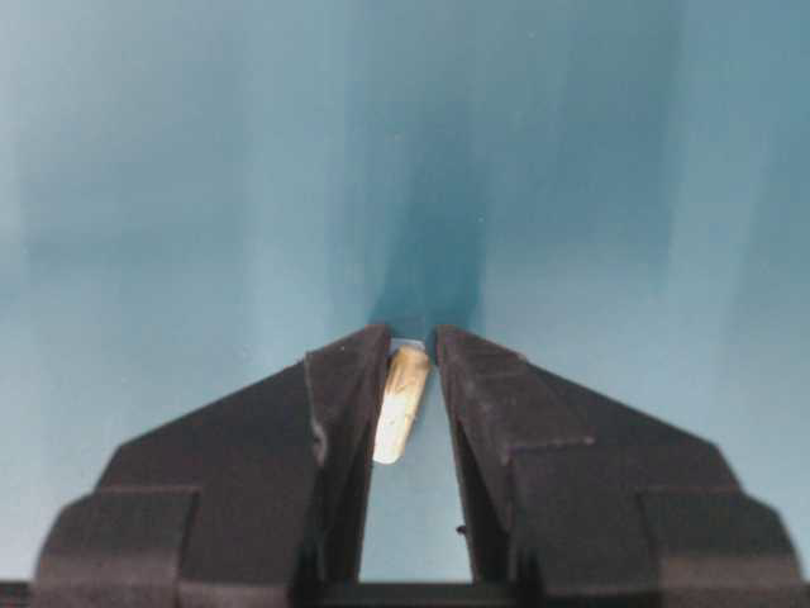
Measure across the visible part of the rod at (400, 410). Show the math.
Real size ≈ 2.4 cm
Edge pixels: (390, 464), (414, 341)
Apparent size = sqrt((414 - 390)^2 + (464 - 341)^2) = 125 px
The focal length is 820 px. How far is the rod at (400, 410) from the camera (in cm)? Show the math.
Depth = focal length * real size / apparent size = 820 * 2.4 / 125 = 15.7 cm
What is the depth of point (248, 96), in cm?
13.5
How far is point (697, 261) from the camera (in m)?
0.148
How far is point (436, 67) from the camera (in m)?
0.136
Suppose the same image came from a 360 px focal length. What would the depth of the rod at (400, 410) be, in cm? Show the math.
Depth = focal length * real size / apparent size = 360 * 2.4 / 125 = 6.9 cm
